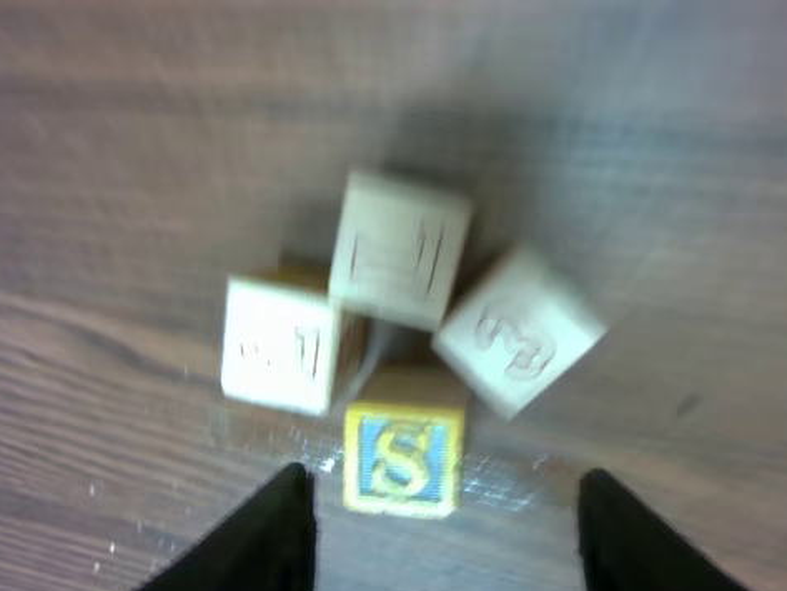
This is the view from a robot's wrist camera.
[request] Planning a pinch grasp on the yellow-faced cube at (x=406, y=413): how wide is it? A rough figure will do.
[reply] 30 mm.
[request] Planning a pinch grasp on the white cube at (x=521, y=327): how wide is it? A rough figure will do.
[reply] 34 mm.
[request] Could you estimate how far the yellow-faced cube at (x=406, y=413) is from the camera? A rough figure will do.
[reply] 137 mm.
